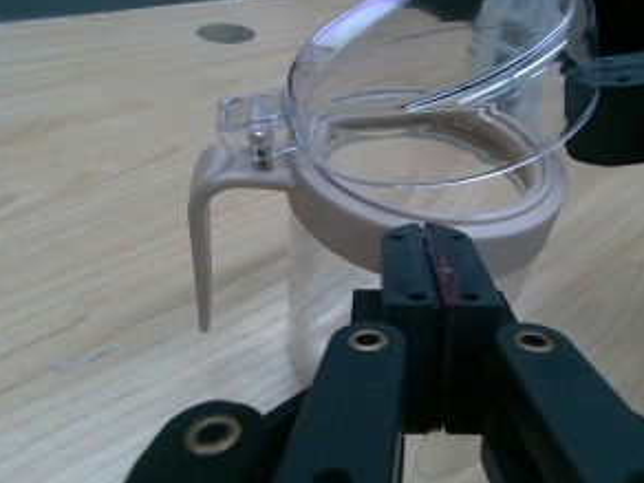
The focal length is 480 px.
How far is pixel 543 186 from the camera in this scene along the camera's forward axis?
0.123 m

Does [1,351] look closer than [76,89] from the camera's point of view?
Yes

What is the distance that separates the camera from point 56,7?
141.4 cm

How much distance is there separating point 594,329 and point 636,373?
2.5cm

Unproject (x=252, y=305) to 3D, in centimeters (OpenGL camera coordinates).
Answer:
(-2.9, -2.7, -20.8)

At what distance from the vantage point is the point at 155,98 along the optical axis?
0.337 meters

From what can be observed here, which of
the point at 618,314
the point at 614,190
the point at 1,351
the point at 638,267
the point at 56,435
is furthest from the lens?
the point at 614,190

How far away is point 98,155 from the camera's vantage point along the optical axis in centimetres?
28.3

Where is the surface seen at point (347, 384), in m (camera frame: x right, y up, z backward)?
(0.003, -0.018, -0.062)

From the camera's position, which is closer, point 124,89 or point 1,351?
point 1,351

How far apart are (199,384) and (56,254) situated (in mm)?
97

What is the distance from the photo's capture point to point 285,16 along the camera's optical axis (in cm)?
48.3

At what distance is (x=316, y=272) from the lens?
124 mm

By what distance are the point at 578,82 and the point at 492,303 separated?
0.239ft

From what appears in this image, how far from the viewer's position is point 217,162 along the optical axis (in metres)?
0.129

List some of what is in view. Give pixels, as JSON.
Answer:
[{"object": "lid", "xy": [437, 73]}]

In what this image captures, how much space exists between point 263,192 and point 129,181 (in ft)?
0.232

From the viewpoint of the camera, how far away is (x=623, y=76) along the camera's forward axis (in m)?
0.111
